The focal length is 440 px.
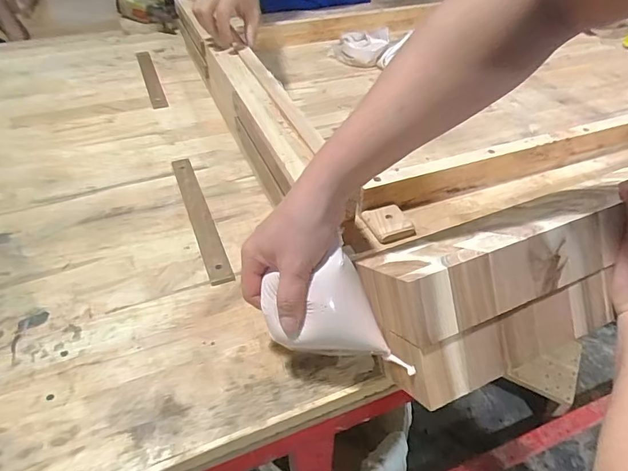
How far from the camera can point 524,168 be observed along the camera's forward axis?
62.5 centimetres

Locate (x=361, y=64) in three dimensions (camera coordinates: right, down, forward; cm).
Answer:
(9.7, -34.7, 89.2)

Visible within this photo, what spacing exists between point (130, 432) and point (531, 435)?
41.85 inches

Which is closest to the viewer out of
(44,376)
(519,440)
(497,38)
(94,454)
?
(497,38)

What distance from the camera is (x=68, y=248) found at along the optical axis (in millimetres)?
508

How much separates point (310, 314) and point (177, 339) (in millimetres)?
154

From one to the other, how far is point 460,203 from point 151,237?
0.40 meters

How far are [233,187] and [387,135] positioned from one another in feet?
1.07

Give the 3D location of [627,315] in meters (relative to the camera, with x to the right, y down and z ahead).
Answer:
(0.257, 0.065, 0.361)

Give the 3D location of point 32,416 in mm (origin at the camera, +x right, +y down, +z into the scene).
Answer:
(-235, 151, 367)

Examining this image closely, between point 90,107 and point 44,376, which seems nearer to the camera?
point 44,376

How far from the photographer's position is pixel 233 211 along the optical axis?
568mm

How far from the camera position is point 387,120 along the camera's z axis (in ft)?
1.04

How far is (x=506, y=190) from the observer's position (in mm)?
612

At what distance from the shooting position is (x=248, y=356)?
0.41 metres

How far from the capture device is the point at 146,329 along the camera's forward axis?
0.43 m

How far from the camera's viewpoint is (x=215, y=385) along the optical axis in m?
0.39

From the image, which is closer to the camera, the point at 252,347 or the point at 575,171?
the point at 252,347

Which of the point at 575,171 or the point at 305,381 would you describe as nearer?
the point at 305,381

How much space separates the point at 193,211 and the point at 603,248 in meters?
0.44

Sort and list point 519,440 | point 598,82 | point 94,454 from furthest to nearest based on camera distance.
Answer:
point 519,440 → point 598,82 → point 94,454

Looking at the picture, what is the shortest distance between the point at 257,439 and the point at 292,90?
630 millimetres

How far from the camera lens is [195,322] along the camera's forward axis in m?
0.44
